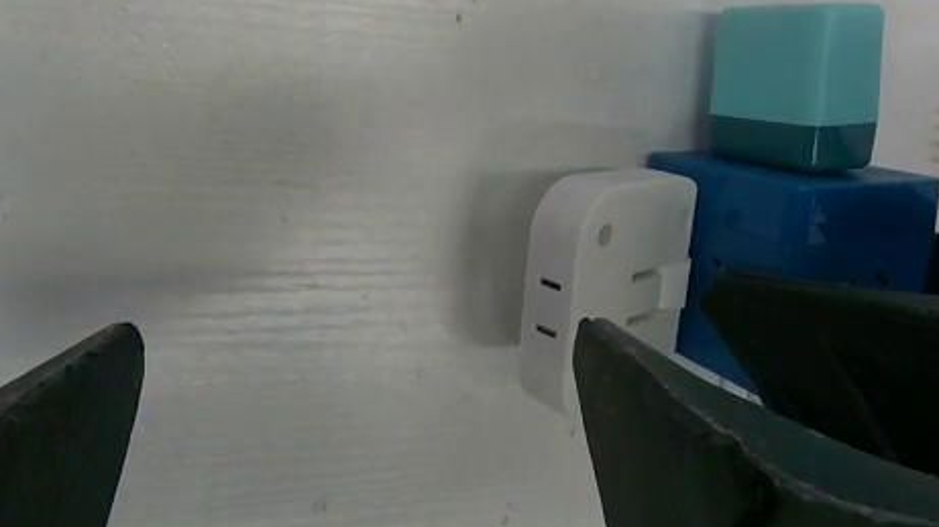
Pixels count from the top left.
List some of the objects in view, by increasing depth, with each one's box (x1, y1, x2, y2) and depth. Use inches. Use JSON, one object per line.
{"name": "white plastic block", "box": [519, 169, 697, 415], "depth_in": 8.1}
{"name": "blue block", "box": [648, 153, 939, 387], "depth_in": 8.2}
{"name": "teal block", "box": [709, 4, 884, 173], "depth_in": 8.4}

